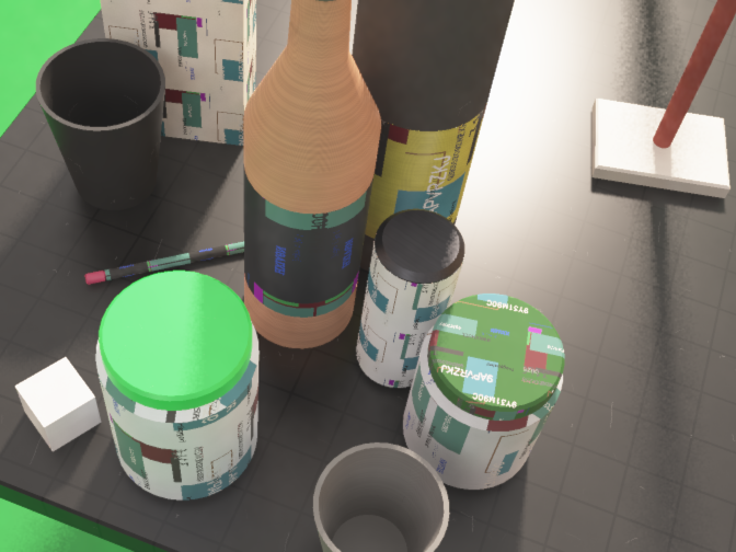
Depth reading at the jar near (483,389) in centimeters?
59.4 centimetres
whats closer to the camera pixel (90,159) or the can near (406,291)
the can near (406,291)
Under 32 centimetres from the camera, the block near (58,403)? Write 1 for yes and 0 for no.
0
Compute the depth of the pen near (164,263) in camera coordinates. Give it in centimeters.
74.3 centimetres
depth from camera for pixel (458,62)
Give it in centimeters.
59.1 centimetres
